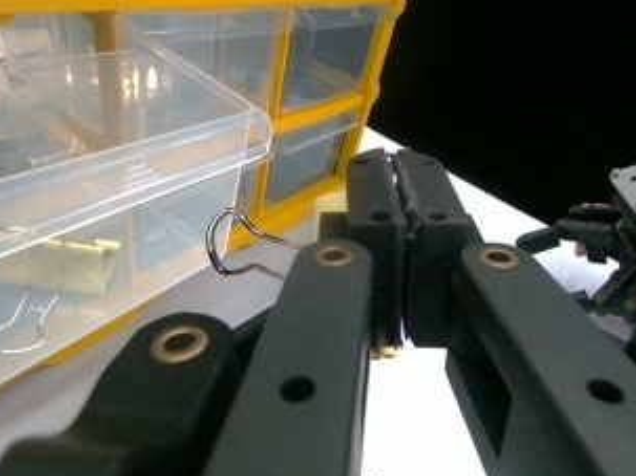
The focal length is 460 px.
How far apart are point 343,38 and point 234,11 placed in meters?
0.134

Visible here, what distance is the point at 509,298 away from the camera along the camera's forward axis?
0.221 feet

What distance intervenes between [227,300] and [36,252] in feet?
0.712

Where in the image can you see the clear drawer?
[72, 191]

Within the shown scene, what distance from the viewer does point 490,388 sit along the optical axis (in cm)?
7.6

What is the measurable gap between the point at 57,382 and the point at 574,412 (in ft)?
1.009

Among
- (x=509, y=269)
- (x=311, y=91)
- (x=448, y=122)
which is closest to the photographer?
(x=509, y=269)

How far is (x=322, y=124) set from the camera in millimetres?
395

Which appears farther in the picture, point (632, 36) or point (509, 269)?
point (632, 36)

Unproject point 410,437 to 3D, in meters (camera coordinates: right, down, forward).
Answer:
(0.062, 0.134, 0.301)

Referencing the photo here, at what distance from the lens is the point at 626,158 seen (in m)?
0.914

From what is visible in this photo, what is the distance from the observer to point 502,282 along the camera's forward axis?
0.234ft

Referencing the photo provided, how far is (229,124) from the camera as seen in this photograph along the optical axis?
0.163m

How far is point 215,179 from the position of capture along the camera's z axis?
191mm

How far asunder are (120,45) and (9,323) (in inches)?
5.32

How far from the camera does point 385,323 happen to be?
3.76 inches

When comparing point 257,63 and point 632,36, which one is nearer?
point 257,63

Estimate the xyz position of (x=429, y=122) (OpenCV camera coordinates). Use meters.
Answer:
(0.286, -0.296, 1.140)
